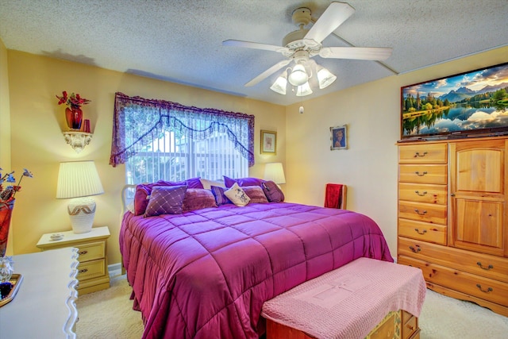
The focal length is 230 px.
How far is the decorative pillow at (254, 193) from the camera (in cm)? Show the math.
Edges: (241, 187), (268, 202)
Actual size ≈ 43.2 cm
Apparent size = √((268 − 241)² + (202 − 187)²) = 31 px
Distance = focal length × actual size ÷ apparent size = 230 × 43.2 ÷ 31 = 320.5 cm
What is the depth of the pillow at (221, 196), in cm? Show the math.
Edges: (215, 185), (223, 204)
Actual size ≈ 27.5 cm
Apparent size = √((223 − 215)² + (204 − 185)²) = 21 px
Distance = focal length × actual size ÷ apparent size = 230 × 27.5 ÷ 21 = 301.2 cm
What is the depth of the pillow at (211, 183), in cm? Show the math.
Edges: (201, 183), (225, 186)
Actual size ≈ 34.0 cm
Apparent size = √((225 − 201)² + (186 − 183)²) = 24 px
Distance = focal length × actual size ÷ apparent size = 230 × 34.0 ÷ 24 = 325.8 cm
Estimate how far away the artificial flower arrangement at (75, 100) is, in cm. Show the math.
Edges: (55, 95), (89, 103)
Actual size ≈ 38.4 cm
Apparent size = √((89 − 55)² + (103 − 95)²) = 35 px
Distance = focal length × actual size ÷ apparent size = 230 × 38.4 ÷ 35 = 252.3 cm
